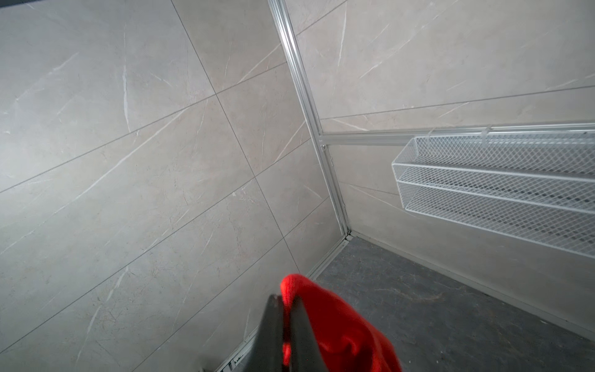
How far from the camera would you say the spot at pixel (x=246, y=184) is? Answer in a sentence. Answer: Measured from the camera, the spot at pixel (x=246, y=184) is 672 millimeters away.
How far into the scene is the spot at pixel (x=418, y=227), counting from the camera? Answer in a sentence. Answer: The camera is separated from the spot at pixel (x=418, y=227) by 654 millimeters.
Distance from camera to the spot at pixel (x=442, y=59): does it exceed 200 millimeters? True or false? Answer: True
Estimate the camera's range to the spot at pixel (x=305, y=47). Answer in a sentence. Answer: The distance between the lens and the spot at pixel (x=305, y=47) is 638 millimeters.
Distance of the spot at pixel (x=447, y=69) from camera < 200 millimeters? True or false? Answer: False
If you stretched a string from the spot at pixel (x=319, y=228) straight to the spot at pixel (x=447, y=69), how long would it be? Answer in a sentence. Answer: The distance separating the spot at pixel (x=319, y=228) and the spot at pixel (x=447, y=69) is roughly 634 millimeters.
